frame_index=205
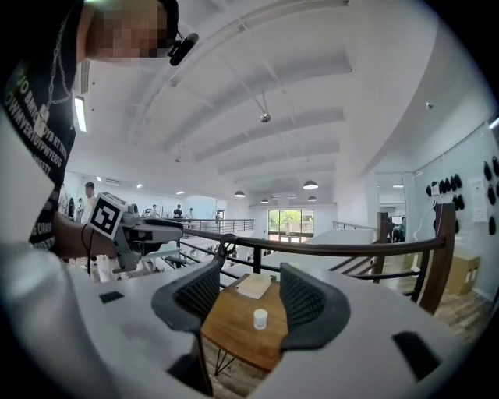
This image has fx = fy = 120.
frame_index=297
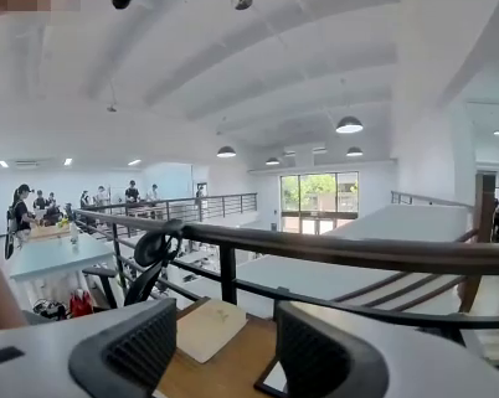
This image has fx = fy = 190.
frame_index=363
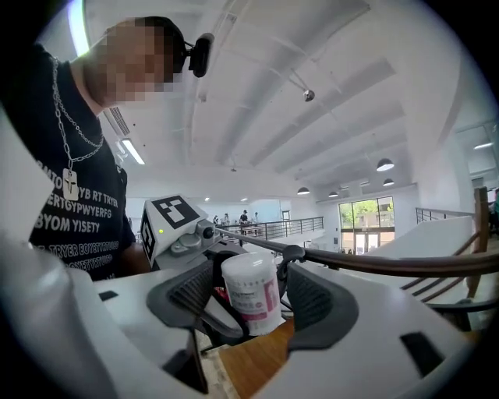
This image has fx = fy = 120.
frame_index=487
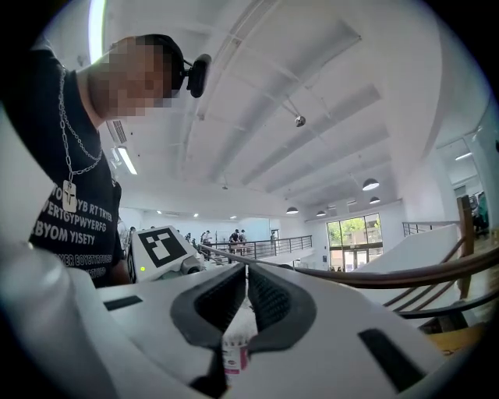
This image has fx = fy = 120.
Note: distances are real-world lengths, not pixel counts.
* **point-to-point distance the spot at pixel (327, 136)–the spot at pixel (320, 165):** 130cm.
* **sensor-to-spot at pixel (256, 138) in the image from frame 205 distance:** 341cm.
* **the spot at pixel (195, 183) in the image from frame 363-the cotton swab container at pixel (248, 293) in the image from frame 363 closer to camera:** The cotton swab container at pixel (248, 293) in the image from frame 363.
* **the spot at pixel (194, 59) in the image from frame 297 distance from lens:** 307cm.
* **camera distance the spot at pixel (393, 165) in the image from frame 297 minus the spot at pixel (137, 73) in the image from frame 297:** 244cm.
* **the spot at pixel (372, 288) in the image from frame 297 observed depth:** 163cm.
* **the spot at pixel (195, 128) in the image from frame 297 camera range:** 564cm.
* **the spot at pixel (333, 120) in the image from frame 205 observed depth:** 229cm.
